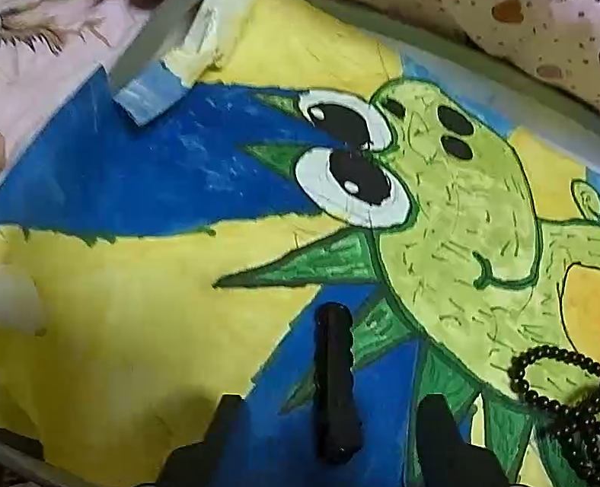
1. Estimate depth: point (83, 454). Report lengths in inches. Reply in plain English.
Point (83, 454) sits about 4 inches away.
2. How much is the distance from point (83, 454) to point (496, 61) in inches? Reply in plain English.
Roughly 11 inches in a straight line.
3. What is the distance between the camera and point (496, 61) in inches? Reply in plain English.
Roughly 10 inches.
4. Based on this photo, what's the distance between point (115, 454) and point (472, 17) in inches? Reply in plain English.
Looks like 10 inches.
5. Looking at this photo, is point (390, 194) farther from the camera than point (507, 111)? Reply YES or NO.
NO
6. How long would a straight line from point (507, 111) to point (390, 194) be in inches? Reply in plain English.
Around 5 inches, point to point.
